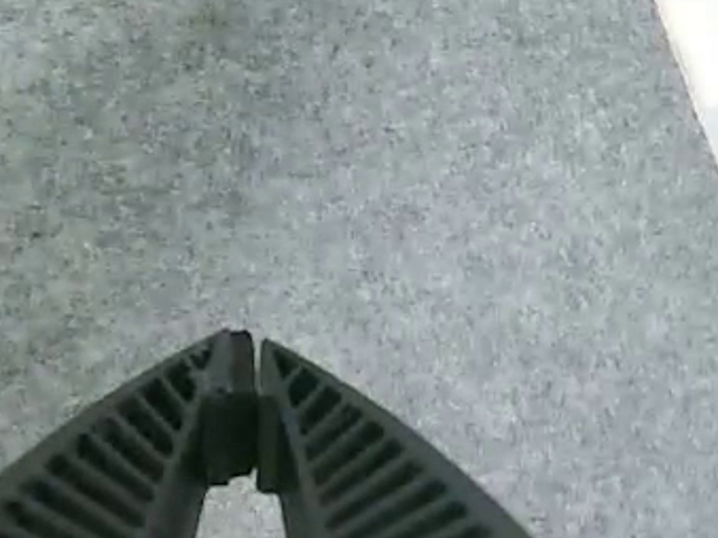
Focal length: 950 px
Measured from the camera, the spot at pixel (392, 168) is 15.3 inches away.
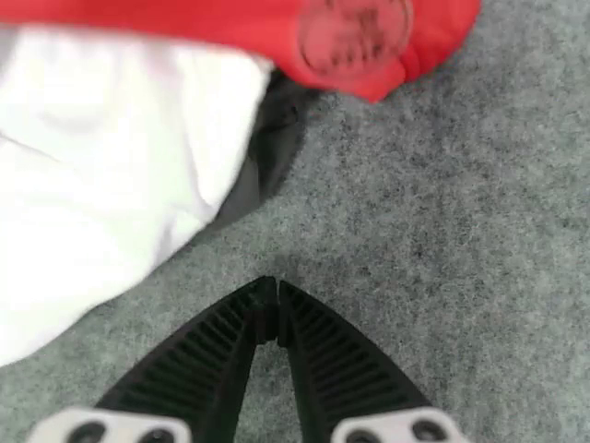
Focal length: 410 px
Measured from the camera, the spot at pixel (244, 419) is 5.2 inches away.
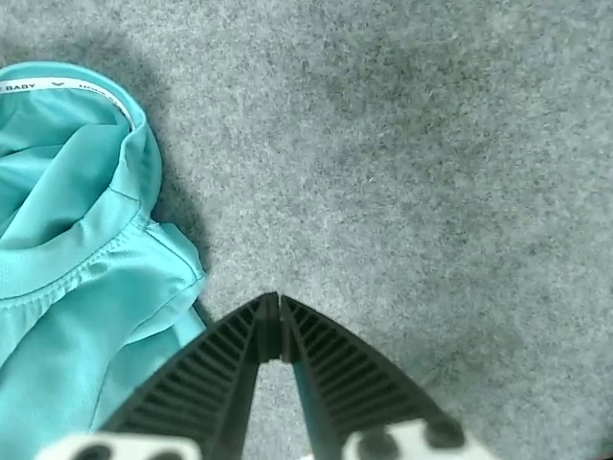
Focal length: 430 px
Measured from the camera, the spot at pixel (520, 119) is 8.9 inches away.
